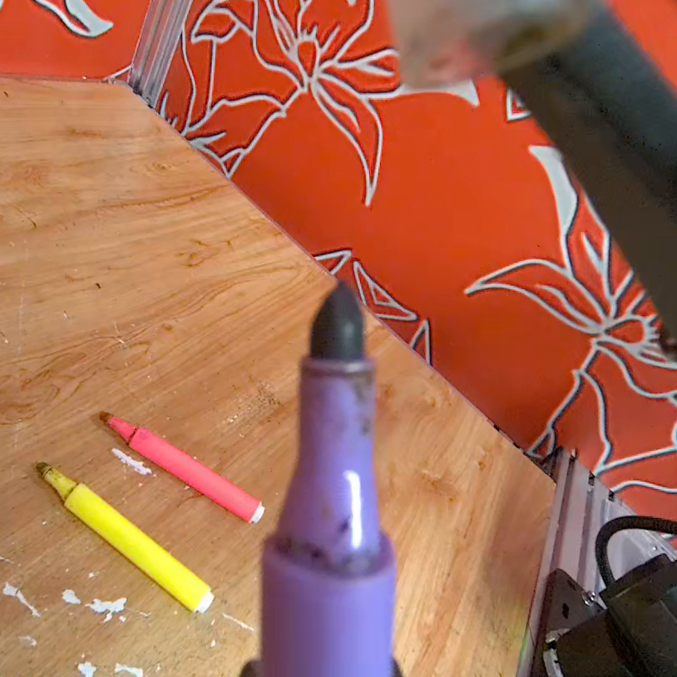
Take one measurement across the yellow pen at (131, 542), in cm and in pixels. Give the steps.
Actual size ≈ 12.4 cm
Opposite edges: (37, 464), (207, 605)
Apparent size = sqrt((207 - 37)^2 + (605 - 464)^2) = 221 px
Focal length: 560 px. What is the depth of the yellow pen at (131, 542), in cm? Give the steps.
Distance from the camera = focal length * actual size / apparent size = 560 * 12.4 / 221 = 31.4 cm
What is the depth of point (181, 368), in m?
0.446
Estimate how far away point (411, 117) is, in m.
0.655
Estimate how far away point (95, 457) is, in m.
0.355
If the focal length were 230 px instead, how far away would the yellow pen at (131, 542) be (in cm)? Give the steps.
Distance from the camera = focal length * actual size / apparent size = 230 * 12.4 / 221 = 12.9 cm
